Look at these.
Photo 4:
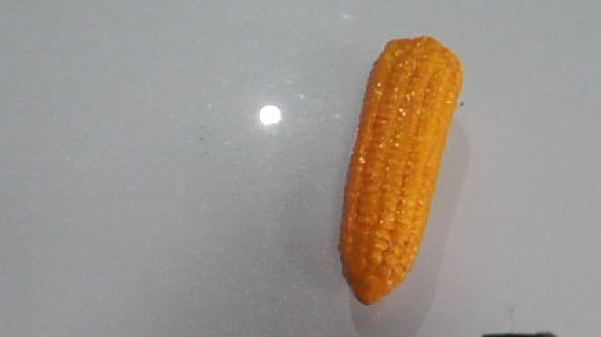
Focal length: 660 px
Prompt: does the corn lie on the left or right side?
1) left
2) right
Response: 2

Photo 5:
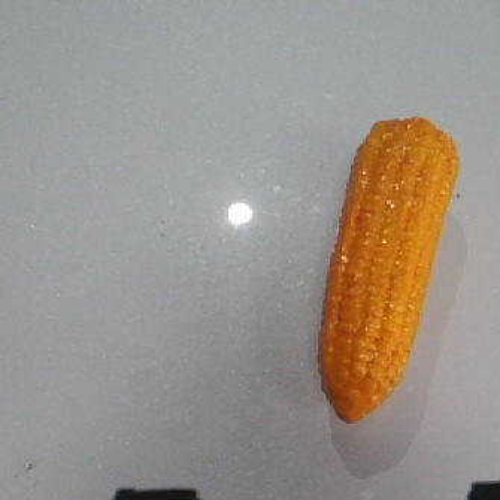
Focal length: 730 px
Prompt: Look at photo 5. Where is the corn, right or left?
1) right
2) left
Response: 1

